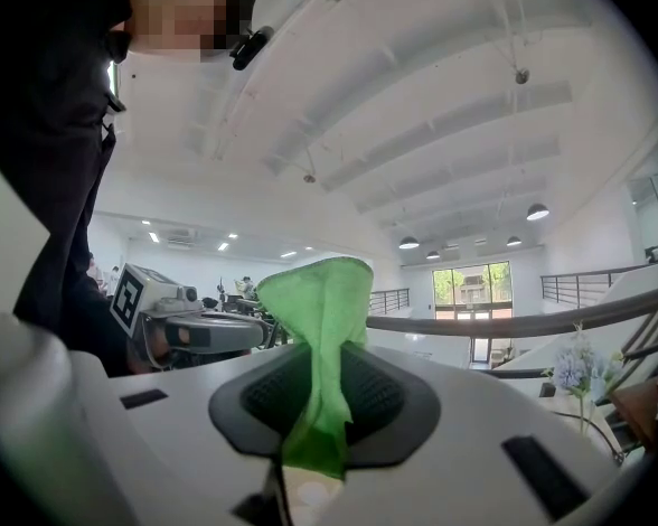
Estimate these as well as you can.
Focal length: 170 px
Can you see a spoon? No
